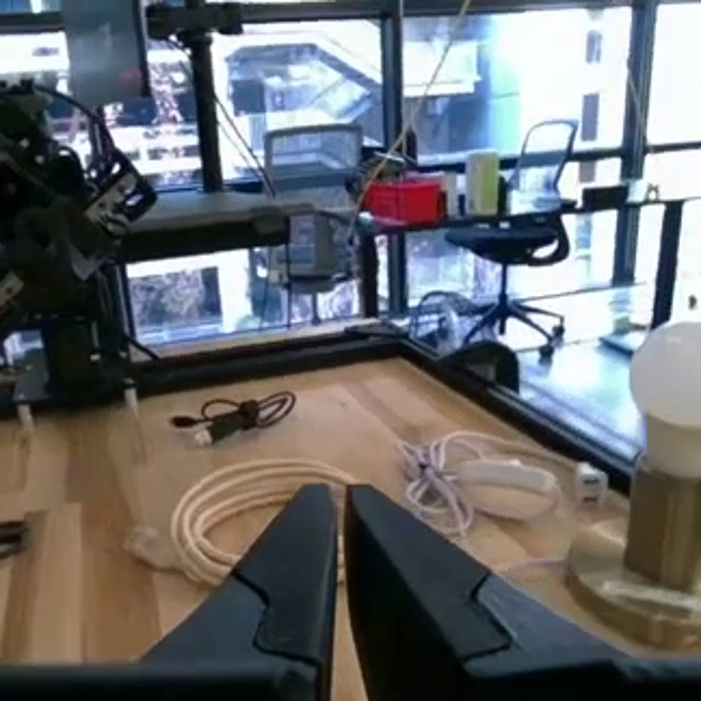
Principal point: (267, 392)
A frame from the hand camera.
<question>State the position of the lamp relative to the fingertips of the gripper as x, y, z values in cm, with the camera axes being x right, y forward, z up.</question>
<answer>(19.1, 25.3, -8.0)</answer>
